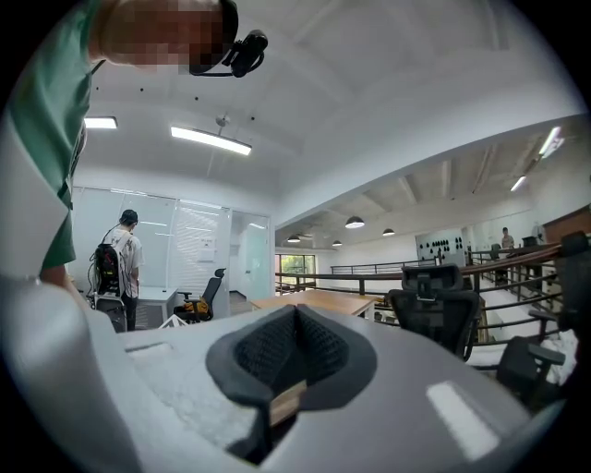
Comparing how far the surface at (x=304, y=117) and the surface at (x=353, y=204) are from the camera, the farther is the surface at (x=353, y=204).
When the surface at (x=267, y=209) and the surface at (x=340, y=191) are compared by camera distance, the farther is the surface at (x=267, y=209).
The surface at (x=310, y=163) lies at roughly 8.7 feet from the camera.
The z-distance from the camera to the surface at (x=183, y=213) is 7.4 feet.
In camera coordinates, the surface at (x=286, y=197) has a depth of 10.6 feet.
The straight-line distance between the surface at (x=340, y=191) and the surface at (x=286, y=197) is 5.0 feet.
